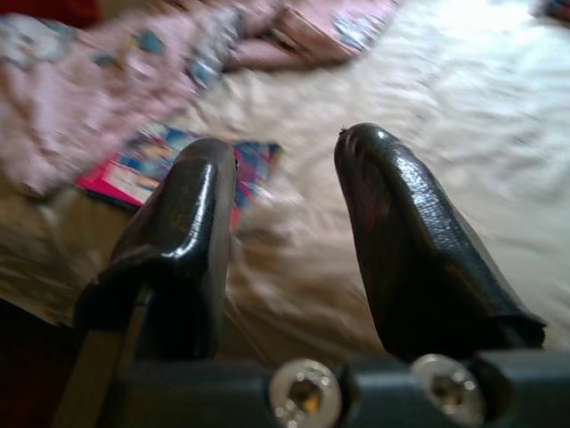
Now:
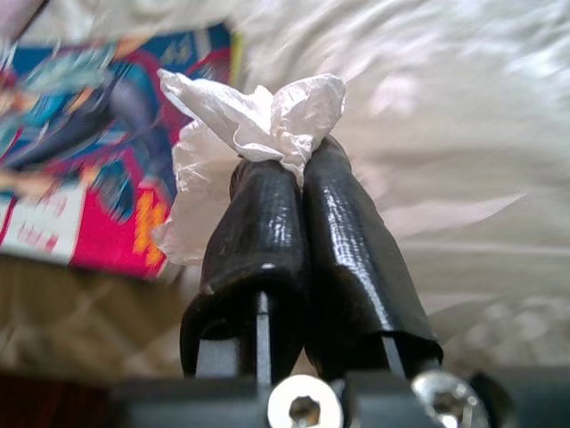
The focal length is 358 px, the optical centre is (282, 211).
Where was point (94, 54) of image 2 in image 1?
hidden
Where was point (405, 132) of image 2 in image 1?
hidden
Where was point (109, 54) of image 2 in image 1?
hidden
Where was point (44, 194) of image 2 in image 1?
hidden
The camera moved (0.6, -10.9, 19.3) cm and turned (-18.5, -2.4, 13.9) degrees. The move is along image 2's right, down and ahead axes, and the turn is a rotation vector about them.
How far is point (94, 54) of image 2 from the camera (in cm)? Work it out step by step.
Same point in image 1: hidden, so can't triangulate
Depth by eye ≈ 23.3 cm
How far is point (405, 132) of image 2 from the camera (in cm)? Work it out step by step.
Same point in image 1: hidden, so can't triangulate
Depth by eye ≈ 17.3 cm
